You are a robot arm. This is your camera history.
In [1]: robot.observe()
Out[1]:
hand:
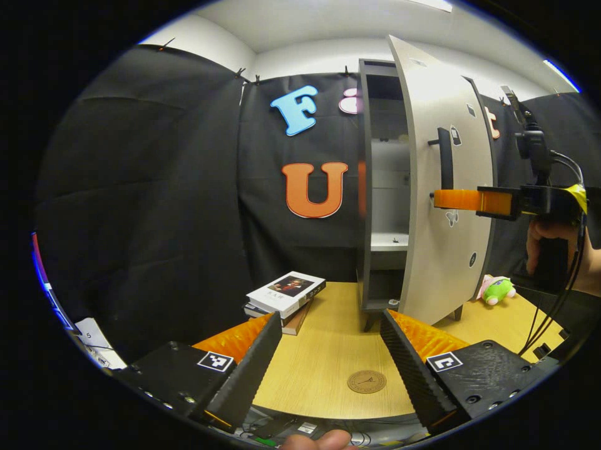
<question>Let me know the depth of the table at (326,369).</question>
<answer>about 15.3in</answer>
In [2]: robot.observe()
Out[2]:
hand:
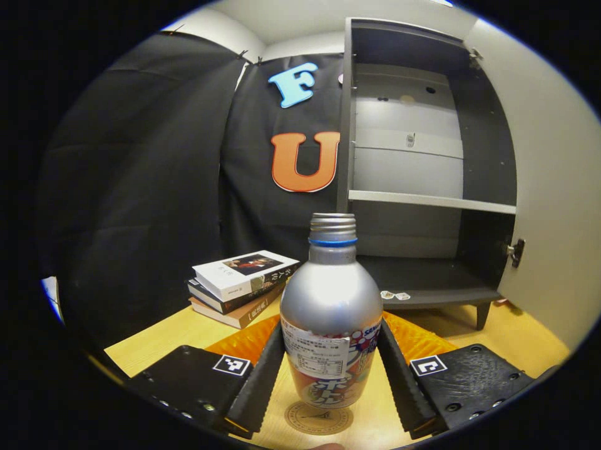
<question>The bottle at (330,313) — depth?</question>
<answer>about 3.4in</answer>
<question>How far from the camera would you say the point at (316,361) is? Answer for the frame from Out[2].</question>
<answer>about 3.5in</answer>
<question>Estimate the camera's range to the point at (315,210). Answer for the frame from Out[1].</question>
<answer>about 37.3in</answer>
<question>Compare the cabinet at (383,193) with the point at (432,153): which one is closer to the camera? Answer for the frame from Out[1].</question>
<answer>the point at (432,153)</answer>
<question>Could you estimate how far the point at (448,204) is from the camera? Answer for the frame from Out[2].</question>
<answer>about 9.4in</answer>
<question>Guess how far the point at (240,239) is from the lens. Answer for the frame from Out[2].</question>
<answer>about 32.9in</answer>
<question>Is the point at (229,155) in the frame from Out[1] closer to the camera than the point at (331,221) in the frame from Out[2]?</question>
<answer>no</answer>
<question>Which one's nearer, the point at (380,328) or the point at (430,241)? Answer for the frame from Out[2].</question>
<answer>the point at (380,328)</answer>
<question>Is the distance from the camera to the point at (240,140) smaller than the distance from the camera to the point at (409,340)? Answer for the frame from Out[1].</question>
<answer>no</answer>
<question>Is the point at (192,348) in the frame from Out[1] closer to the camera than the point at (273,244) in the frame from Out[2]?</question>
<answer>yes</answer>
